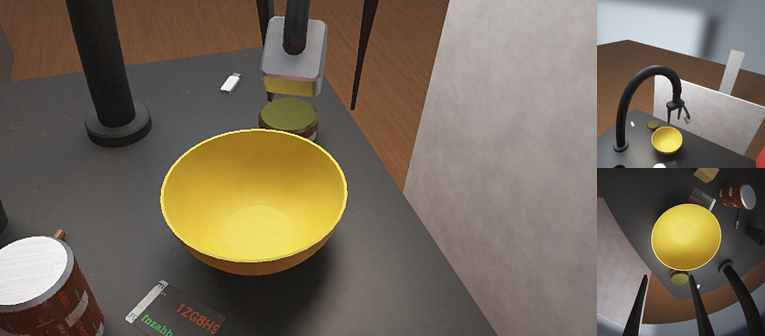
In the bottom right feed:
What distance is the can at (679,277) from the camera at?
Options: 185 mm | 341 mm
341 mm
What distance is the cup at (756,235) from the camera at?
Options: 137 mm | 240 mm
240 mm
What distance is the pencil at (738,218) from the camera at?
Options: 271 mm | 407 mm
271 mm
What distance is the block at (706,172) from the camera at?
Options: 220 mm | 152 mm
152 mm
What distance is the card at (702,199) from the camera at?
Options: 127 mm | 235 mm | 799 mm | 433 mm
235 mm
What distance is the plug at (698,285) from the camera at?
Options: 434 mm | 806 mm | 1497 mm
434 mm
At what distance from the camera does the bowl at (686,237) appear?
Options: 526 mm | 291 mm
291 mm
